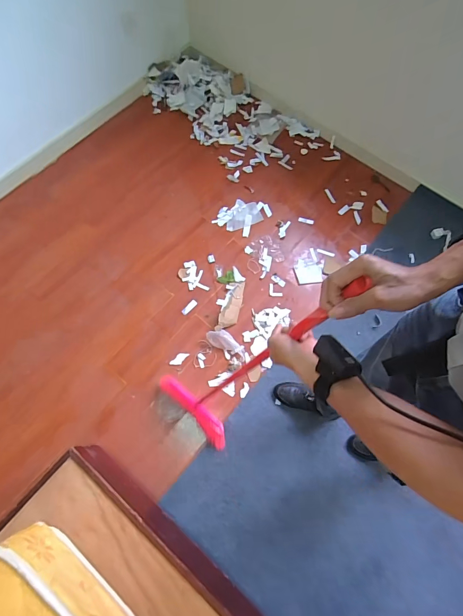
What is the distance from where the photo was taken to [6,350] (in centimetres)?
139.4

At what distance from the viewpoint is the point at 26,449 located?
1296 millimetres

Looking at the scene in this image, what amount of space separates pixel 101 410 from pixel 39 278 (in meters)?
0.68

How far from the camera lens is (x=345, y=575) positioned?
3.785 ft

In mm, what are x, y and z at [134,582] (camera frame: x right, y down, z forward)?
(-265, 753, 917)

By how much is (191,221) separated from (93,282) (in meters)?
0.56

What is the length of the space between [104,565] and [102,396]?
2.083 feet

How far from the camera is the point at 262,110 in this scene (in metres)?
1.95

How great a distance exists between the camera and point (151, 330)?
145.4 cm

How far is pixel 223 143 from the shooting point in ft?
6.07

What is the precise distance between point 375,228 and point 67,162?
1588mm

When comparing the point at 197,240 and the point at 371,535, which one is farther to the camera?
the point at 197,240

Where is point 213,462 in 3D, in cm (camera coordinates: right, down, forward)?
(-6.8, 58.8, 127.8)

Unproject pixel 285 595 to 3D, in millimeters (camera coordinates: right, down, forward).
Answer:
(178, 950, 1108)

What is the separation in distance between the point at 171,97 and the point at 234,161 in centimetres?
56.3

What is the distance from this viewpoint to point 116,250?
63.72 inches

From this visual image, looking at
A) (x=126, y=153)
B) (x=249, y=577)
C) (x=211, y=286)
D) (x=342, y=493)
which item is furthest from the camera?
(x=126, y=153)

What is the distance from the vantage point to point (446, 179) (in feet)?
5.21

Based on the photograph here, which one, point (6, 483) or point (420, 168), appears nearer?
point (6, 483)

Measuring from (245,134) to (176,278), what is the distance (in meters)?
0.95

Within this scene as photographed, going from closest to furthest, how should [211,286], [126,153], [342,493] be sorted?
[342,493] < [211,286] < [126,153]

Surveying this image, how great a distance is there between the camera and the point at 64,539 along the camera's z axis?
94.2cm
